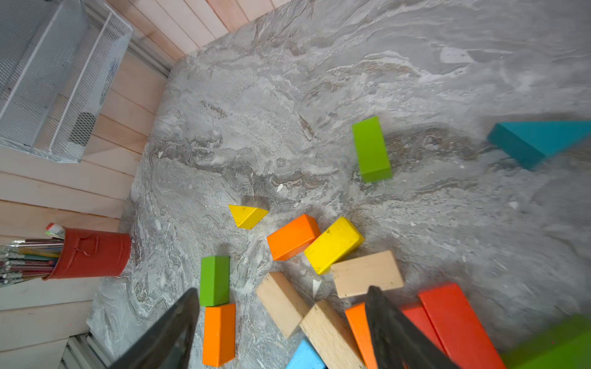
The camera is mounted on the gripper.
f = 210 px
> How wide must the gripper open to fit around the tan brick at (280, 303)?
About 38 millimetres
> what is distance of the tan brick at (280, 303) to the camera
About 231 millimetres
